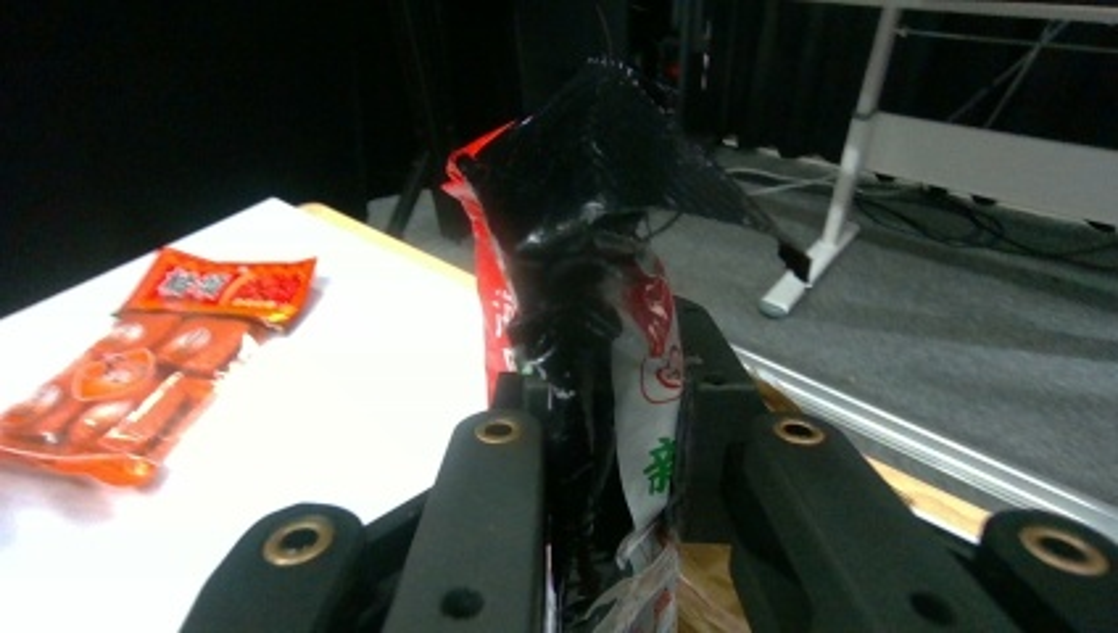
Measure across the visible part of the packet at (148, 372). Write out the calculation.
Actual size: about 23.4 cm
Opposite edges: (55, 467), (255, 264)
Size in pixels = sqrt((255 - 55)^2 + (467 - 264)^2) = 285 px
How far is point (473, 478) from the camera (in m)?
0.064
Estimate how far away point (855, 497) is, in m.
0.061
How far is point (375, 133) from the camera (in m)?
1.587
